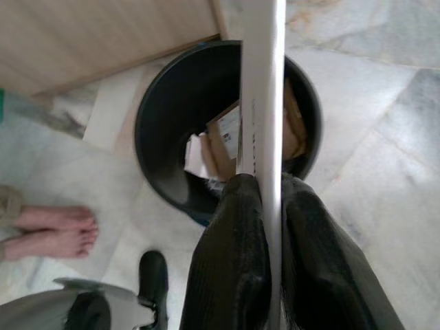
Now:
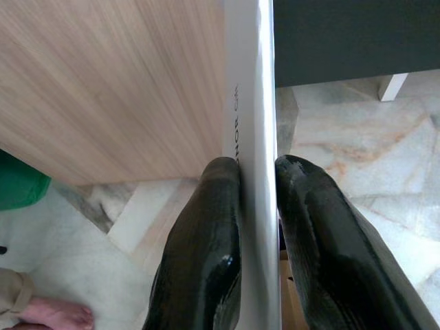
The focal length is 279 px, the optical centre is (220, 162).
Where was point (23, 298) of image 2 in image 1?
[14, 205]
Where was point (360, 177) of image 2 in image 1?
[326, 21]
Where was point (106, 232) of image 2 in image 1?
[80, 138]
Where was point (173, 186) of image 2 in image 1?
[138, 76]
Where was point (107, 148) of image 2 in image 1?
[46, 24]
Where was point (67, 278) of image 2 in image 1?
[56, 188]
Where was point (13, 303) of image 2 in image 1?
[4, 209]
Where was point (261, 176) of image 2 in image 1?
moved
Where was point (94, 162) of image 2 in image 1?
[39, 52]
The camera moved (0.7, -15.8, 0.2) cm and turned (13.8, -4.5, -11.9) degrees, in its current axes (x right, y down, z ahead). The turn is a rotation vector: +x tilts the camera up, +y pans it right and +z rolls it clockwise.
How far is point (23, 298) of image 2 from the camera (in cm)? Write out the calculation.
In image 1: (14, 205)
Lens distortion: small
With the camera's turn undone = (14, 205) rotated by (-13.8, 4.5, 11.9) degrees = (26, 230)
Disparity in y = 230 - 298 = -68 px
Pixels from centre = 230 - 162 = 68 px
Depth = (focal length × move down - pixels from centre × move ahead) / disparity = (279 × (-15.8) - 68 × 0.2) / (-68) = (-4408.2 - 13.6) / (-68) = -4421.8 / (-68) = 65.0 cm
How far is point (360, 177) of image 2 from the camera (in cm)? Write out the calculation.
In image 1: (326, 21)
Lens distortion: small
With the camera's turn undone = (326, 21) rotated by (-13.8, 4.5, 11.9) degrees = (362, 119)
Disparity in y = 119 - 177 = -58 px
Pixels from centre = 119 - 162 = -43 px
Depth = (focal length × move down - pixels from centre × move ahead) / disparity = (279 × (-15.8) - (-43) × 0.2) / (-58) = (-4408.2 - (-8.6)) / (-58) = -4399.6 / (-58) = 75.9 cm
